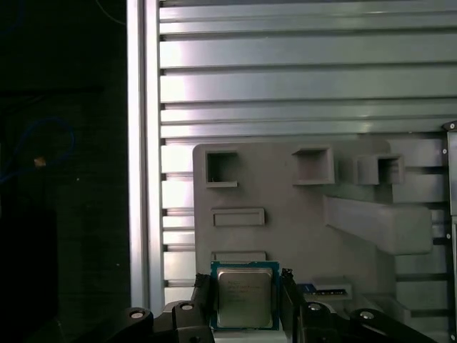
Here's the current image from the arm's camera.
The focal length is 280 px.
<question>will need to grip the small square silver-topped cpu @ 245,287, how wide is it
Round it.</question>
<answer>About 3 centimetres across.</answer>
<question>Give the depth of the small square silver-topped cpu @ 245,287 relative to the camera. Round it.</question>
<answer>I'd say 15 centimetres.</answer>
